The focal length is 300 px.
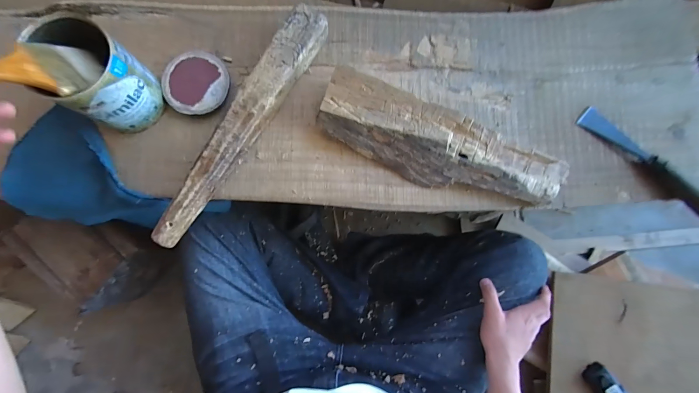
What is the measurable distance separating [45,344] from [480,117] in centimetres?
102.3

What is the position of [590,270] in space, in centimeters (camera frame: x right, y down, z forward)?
(54.2, 16.8, 67.5)

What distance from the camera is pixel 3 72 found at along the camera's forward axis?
0.948 feet

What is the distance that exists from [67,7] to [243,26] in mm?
268

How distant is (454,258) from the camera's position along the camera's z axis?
54.9 centimetres

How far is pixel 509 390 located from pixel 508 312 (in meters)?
0.102

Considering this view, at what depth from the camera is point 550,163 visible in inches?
17.38

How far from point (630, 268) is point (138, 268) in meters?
1.052

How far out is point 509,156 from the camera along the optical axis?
435mm

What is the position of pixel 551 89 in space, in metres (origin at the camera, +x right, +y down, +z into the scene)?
(0.323, -0.171, 0.480)

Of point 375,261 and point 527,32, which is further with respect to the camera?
point 375,261

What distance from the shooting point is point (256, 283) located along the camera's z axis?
0.505 metres

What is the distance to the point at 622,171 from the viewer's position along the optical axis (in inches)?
18.19

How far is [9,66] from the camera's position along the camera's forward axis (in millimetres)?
295

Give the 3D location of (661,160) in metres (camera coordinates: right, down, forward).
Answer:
(0.476, -0.055, 0.457)

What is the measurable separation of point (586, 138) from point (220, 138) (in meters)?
0.549

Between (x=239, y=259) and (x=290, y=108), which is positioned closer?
(x=290, y=108)

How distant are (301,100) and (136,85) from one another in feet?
0.691

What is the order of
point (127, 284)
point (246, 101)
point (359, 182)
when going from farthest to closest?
1. point (127, 284)
2. point (359, 182)
3. point (246, 101)

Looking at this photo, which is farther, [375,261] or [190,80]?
[375,261]

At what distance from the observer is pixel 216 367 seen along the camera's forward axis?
0.445 m

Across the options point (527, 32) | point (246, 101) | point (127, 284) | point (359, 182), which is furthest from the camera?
point (127, 284)

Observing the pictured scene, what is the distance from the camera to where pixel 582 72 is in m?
0.484
